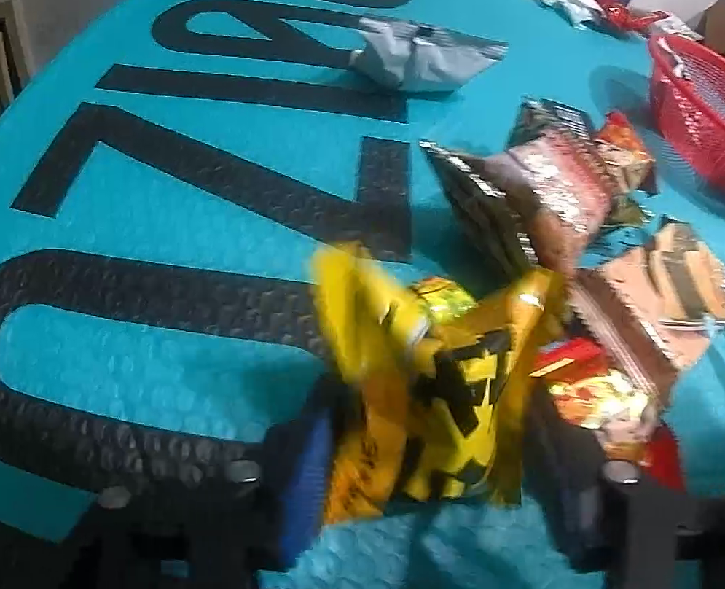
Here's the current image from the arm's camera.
**What depth does the camera see the surface at 126,453 at?**
Its depth is about 11.5 cm.

**Is the surface at 74,450 in excess of 20 cm from the lens? Reply YES or NO.**
NO.

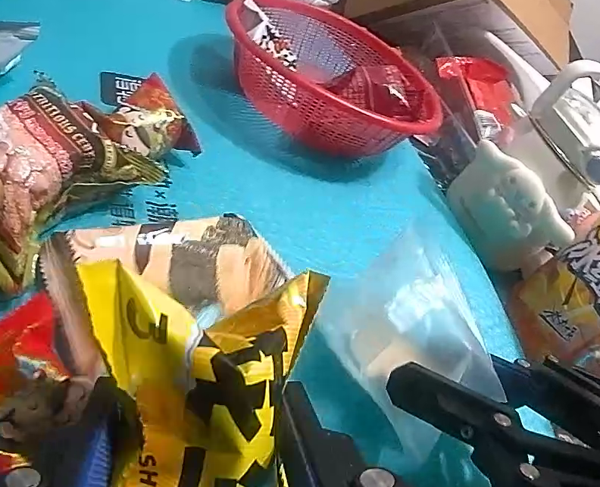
**What depth does the camera see the surface at 96,475 at?**
Its depth is about 7.7 cm.

**Is the surface at 395,79 in excess of 40 cm from the lens? Reply YES or NO.**
NO.

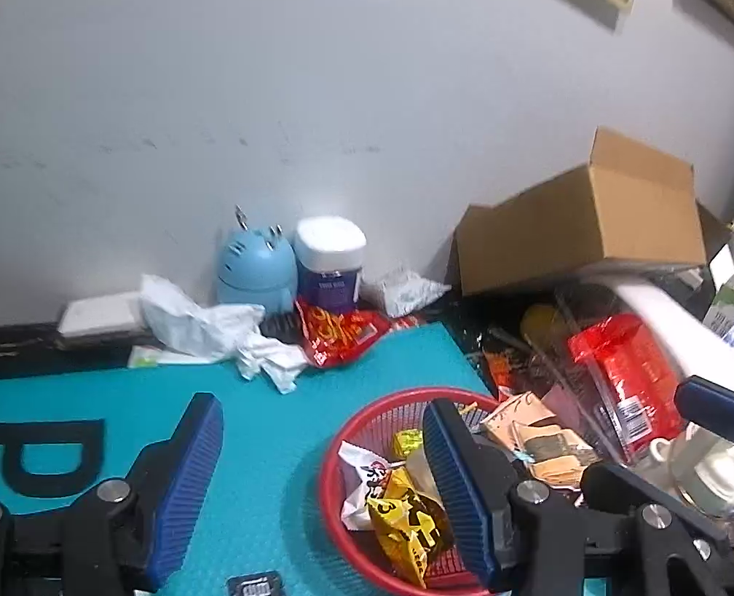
**What depth does the camera see the surface at 341,257 at?**
Its depth is about 45.2 cm.

**Is the surface at 73,188 in excess of 20 cm from the lens? Reply YES or NO.**
YES.

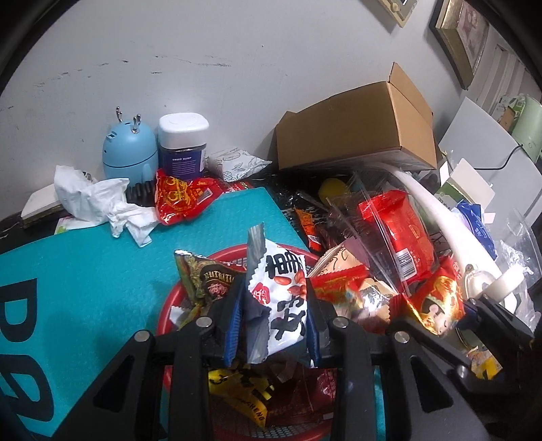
**What depth does the camera see the surface at 269,55 at?**
Its depth is about 23.7 cm.

**Is the surface at 416,107 in excess of 10 cm from the lens? Reply YES or NO.**
YES.

